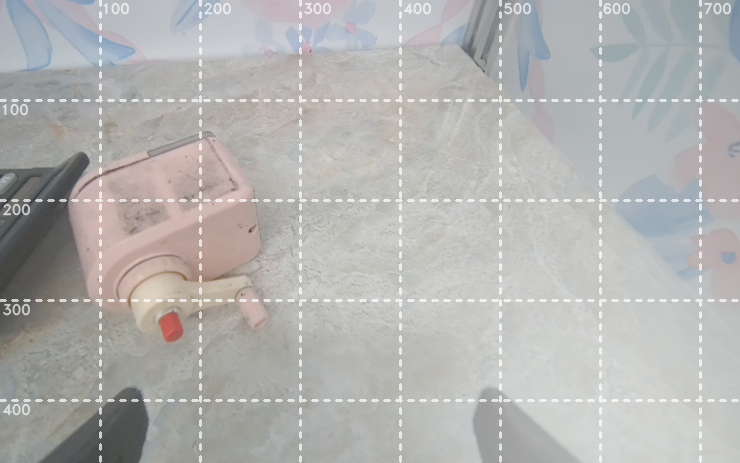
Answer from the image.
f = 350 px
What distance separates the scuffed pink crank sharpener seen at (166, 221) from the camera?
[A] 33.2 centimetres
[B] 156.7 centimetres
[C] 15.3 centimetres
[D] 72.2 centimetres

[C]

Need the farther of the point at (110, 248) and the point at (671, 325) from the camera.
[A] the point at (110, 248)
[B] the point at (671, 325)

[B]

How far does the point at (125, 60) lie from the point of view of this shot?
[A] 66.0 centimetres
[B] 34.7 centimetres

[B]

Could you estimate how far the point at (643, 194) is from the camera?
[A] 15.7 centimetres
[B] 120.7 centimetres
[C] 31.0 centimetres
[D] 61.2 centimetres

[C]

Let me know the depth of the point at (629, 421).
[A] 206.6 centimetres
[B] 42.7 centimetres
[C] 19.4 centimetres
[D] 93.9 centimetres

[C]

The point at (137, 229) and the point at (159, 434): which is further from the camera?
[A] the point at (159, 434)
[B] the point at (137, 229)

[B]

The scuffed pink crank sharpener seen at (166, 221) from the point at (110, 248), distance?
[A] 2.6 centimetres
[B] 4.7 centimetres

[A]

